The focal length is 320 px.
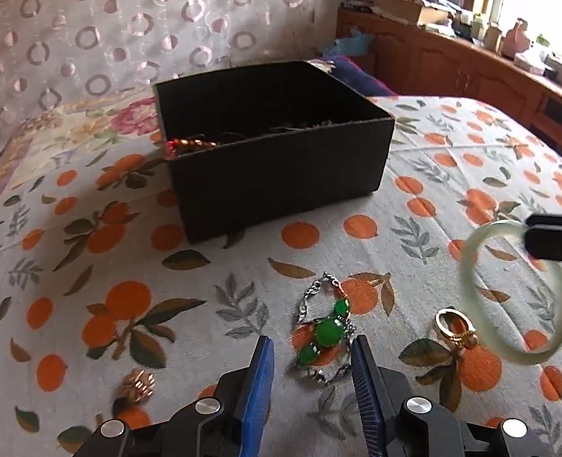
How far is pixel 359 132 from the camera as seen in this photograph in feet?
0.54

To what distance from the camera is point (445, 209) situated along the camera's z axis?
7.87 inches

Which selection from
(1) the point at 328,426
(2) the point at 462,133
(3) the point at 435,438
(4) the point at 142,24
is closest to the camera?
(3) the point at 435,438

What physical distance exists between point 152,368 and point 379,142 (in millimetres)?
168

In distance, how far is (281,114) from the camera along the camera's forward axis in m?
0.27

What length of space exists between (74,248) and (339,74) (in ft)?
4.15

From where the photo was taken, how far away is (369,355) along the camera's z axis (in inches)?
3.77

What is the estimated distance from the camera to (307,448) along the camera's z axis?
10.2 cm

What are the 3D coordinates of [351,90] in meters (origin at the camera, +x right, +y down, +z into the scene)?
(0.045, -0.094, 0.200)

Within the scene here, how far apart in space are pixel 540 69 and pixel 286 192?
59.91 inches

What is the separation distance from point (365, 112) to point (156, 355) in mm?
181

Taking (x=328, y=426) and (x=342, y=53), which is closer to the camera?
(x=328, y=426)

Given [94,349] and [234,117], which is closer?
[94,349]

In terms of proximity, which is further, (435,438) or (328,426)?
(328,426)

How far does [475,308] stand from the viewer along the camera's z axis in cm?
14.5

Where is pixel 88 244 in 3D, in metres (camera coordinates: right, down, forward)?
(-0.124, 0.006, 0.179)

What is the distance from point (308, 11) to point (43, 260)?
2.18 m

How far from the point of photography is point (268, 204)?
0.18 meters

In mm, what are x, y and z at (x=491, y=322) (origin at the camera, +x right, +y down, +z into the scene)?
(110, 47, 138)

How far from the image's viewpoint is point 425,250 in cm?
17.4

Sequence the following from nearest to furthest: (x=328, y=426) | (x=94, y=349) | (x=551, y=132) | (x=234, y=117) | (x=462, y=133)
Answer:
(x=328, y=426) < (x=94, y=349) < (x=234, y=117) < (x=462, y=133) < (x=551, y=132)

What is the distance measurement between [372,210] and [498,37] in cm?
170.2

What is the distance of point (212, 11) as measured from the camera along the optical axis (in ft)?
5.23
